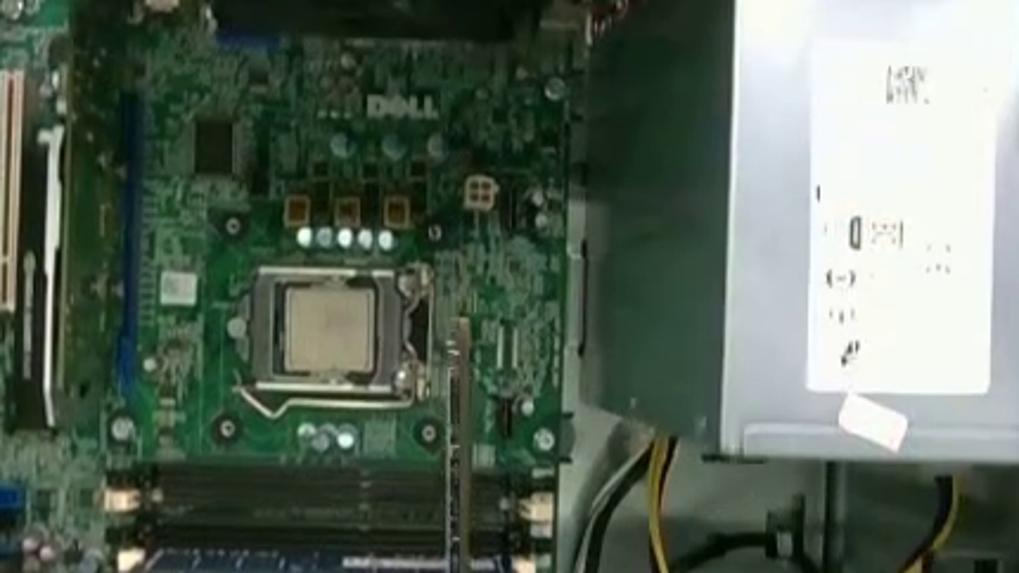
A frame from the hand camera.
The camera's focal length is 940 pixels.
is the motherboard at x=204, y=247 left or right of the power supply sticker at x=906, y=117 in this picture?
left

is the power supply sticker at x=906, y=117 down or up from the motherboard at x=204, y=247 in the photo? one word answer
up

Is the 80 mm opening of the gripper too small for the power supply sticker at x=906, y=117?
No.

If the robot picked up the power supply sticker at x=906, y=117 and carried it to the motherboard at x=204, y=247, would that object end up farther from the camera or closer to it than where it started?
farther

